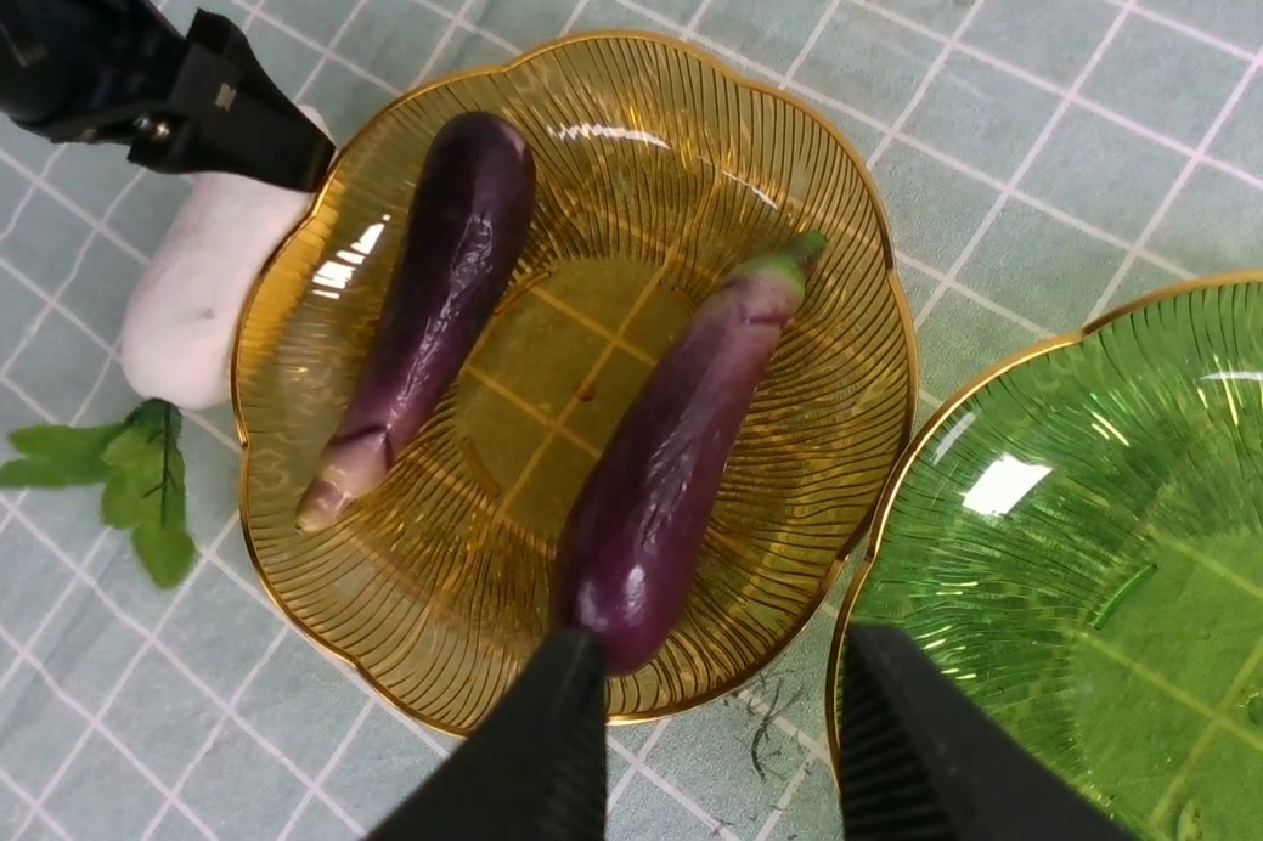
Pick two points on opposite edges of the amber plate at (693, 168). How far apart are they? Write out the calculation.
Physical span ≈ 24.4 cm
Opposite edges: (378, 690), (769, 86)
Span in the image = √((769 - 378)² + (690 - 86)²) = 720 px
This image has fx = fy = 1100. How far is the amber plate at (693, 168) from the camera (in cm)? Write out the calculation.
Distance from the camera = focal length × physical span / span in the image = 1100 × 24.4 / 720 = 37.3 cm
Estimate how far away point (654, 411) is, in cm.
36.4
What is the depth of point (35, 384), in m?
0.483
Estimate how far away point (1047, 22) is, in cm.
40.1
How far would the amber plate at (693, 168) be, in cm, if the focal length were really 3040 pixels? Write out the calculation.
Distance from the camera = focal length × physical span / span in the image = 3040 × 24.4 / 720 = 103.0 cm
